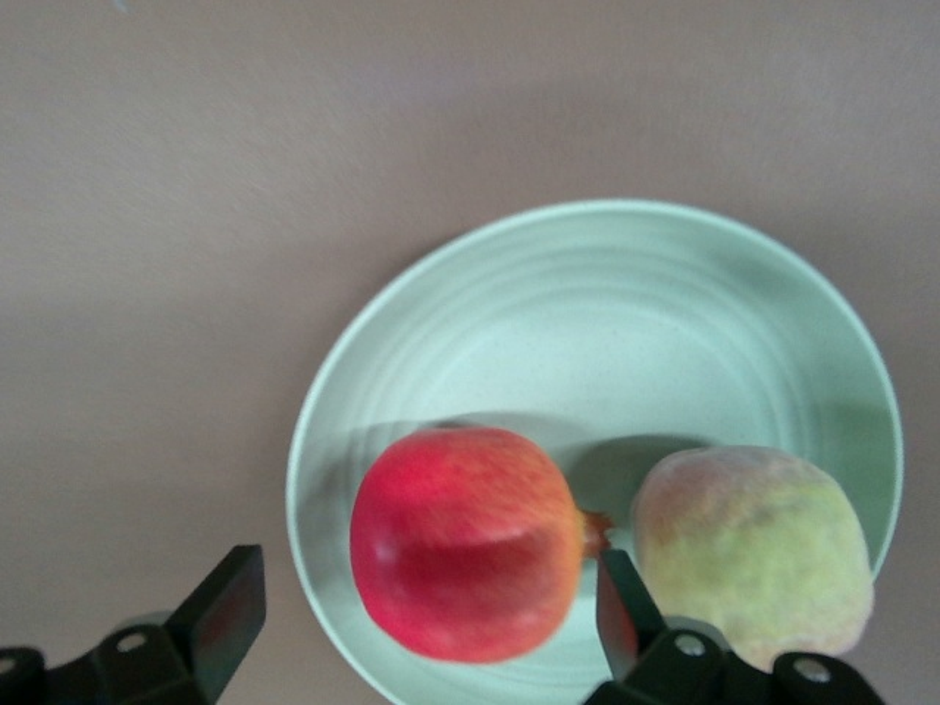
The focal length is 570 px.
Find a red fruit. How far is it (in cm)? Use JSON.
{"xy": [469, 544], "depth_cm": 16.2}
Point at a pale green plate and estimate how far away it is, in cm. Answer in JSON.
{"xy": [588, 316], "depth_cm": 21.5}
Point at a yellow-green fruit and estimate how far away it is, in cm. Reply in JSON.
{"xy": [757, 552], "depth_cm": 15.1}
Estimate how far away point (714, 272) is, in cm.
20.5
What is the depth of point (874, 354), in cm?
19.7
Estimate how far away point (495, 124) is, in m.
0.20
